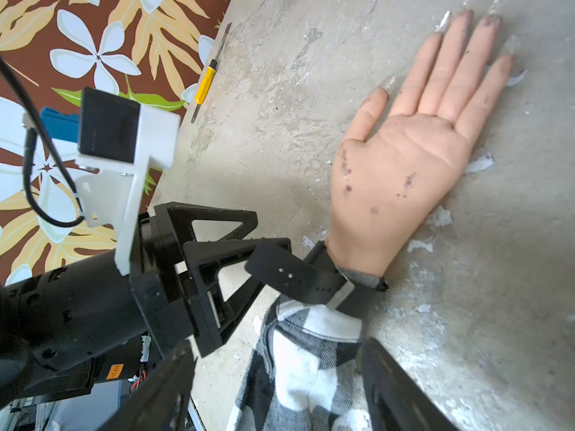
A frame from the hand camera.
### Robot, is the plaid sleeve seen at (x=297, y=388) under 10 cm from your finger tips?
Yep.

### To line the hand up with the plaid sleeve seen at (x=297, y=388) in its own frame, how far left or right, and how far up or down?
1.3 cm right / 7.0 cm down.

